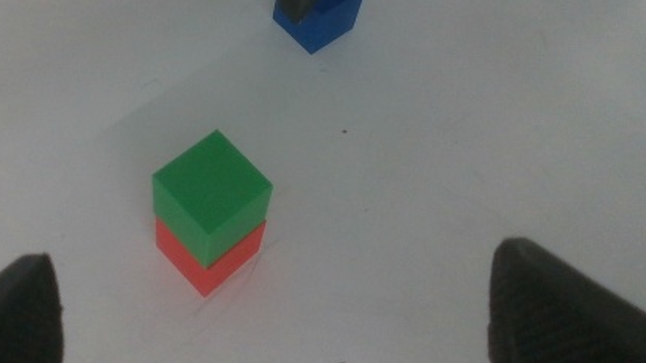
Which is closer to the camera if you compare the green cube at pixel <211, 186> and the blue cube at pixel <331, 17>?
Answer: the green cube
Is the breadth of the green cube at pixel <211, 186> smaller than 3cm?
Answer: no
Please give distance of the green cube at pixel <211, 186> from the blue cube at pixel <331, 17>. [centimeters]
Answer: 23.3cm
